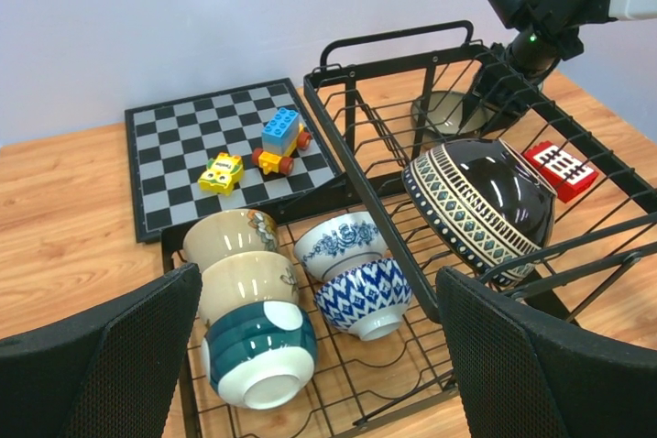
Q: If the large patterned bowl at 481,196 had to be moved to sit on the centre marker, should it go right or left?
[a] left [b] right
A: [a]
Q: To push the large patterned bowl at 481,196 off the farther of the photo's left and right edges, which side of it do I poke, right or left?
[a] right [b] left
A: [a]
